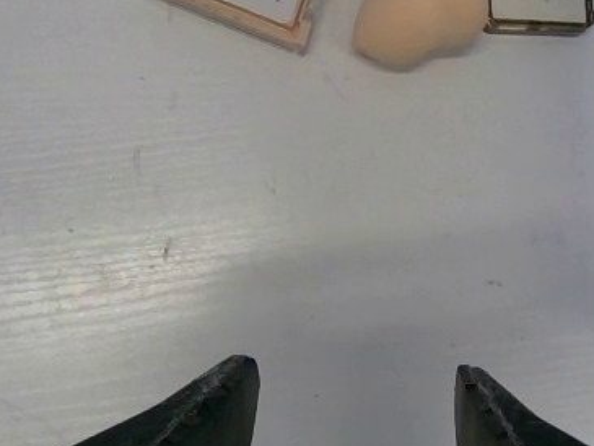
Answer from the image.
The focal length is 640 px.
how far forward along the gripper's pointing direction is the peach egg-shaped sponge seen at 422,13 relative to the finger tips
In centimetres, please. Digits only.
16.4

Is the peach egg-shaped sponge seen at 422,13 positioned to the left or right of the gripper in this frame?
right

